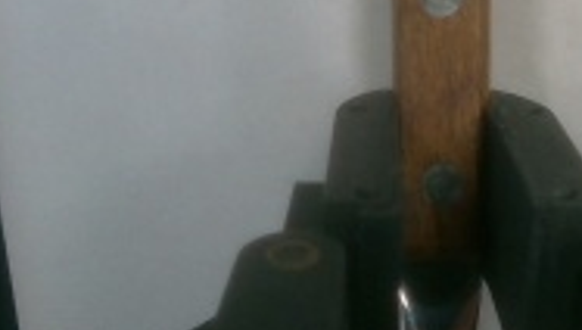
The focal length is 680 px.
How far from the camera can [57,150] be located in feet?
0.424

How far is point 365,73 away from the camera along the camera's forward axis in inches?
4.68

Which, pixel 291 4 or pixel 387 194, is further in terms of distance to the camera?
pixel 291 4

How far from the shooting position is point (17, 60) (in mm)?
129

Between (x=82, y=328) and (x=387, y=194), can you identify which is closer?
(x=387, y=194)

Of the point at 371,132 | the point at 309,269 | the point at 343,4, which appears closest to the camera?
the point at 309,269

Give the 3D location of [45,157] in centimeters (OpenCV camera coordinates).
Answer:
(-4.4, -0.2, 13.0)

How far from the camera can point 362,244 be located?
7.3 centimetres

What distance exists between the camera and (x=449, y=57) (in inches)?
3.40

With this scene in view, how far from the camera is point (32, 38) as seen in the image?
0.128 meters

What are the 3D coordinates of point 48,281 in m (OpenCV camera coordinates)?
(-0.043, 0.021, 0.131)

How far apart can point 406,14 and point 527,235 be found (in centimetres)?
3.3

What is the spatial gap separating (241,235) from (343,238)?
2.12 inches

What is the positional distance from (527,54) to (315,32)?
0.038m

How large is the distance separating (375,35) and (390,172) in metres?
0.046

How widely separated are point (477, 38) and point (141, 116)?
66 mm

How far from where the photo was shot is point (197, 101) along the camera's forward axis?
0.124m

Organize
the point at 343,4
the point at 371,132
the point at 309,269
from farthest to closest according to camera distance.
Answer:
the point at 343,4 > the point at 371,132 > the point at 309,269

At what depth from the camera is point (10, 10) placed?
0.129 metres

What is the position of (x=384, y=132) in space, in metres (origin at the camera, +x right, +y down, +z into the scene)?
(0.012, -0.004, 0.088)

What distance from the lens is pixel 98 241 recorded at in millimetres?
129

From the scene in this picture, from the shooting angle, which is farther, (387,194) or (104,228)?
(104,228)
